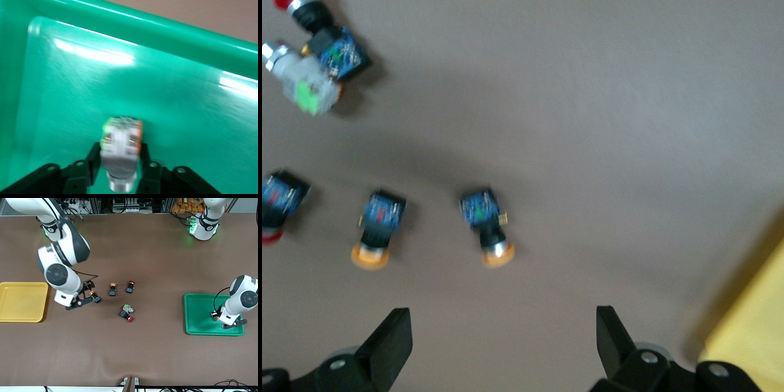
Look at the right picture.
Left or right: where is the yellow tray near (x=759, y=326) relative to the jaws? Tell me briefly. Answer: From what I can see, right.
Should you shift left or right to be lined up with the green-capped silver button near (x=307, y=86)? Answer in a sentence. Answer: That's left.
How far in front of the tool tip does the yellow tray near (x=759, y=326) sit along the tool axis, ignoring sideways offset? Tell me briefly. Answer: Estimated 21.8cm.
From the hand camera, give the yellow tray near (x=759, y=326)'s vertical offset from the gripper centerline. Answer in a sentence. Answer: That's 13.2cm down, gripper frame.
